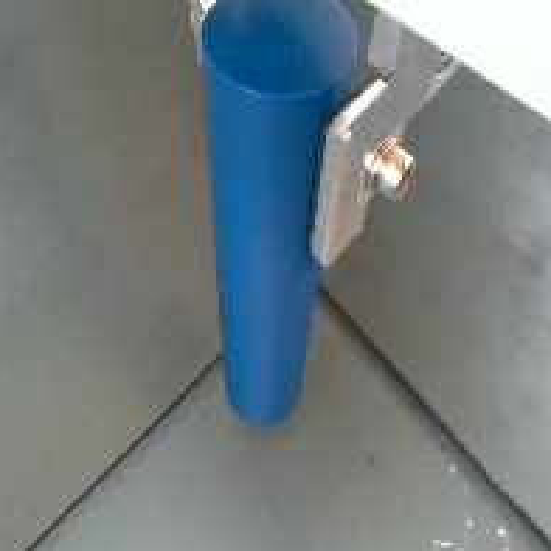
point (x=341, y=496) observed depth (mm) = 256
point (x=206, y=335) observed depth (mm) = 278
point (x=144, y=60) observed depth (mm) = 247
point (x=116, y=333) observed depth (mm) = 247
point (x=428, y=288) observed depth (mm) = 273
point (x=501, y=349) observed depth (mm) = 253
